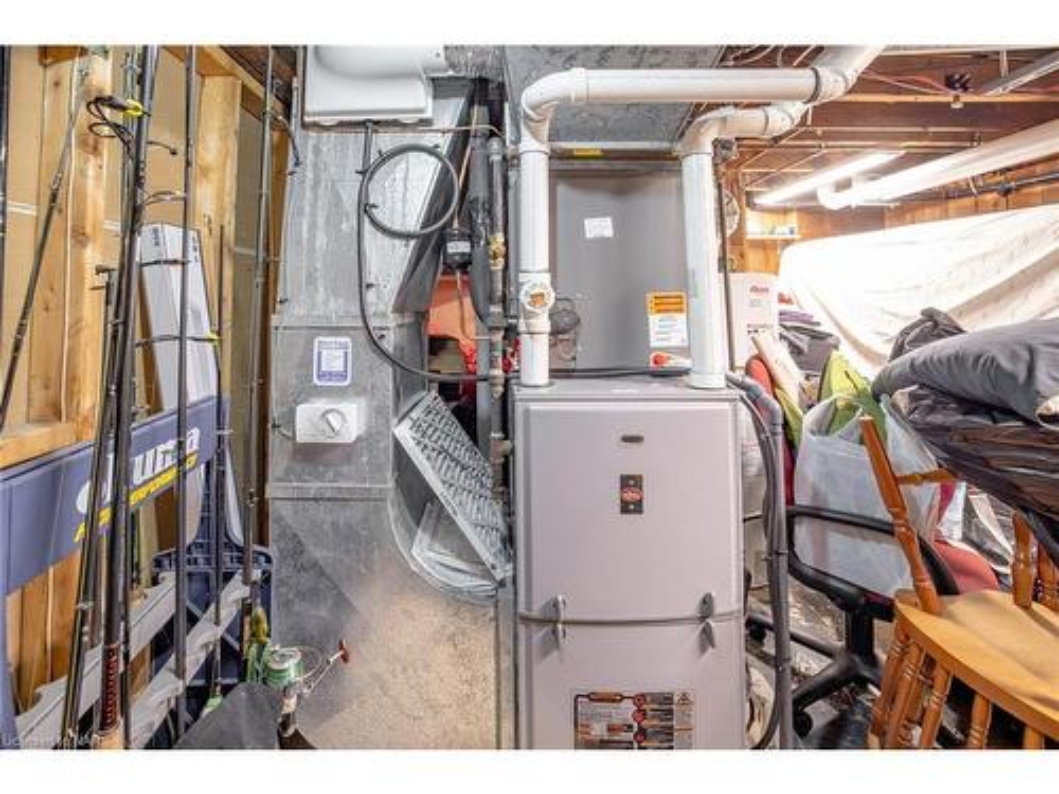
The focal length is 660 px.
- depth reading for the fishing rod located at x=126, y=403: 111 cm.
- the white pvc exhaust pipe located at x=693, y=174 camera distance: 143 cm.
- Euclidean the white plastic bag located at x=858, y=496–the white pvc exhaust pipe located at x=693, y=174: 93 cm.
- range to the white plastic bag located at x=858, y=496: 170 cm.
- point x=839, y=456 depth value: 173 cm.
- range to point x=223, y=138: 205 cm.
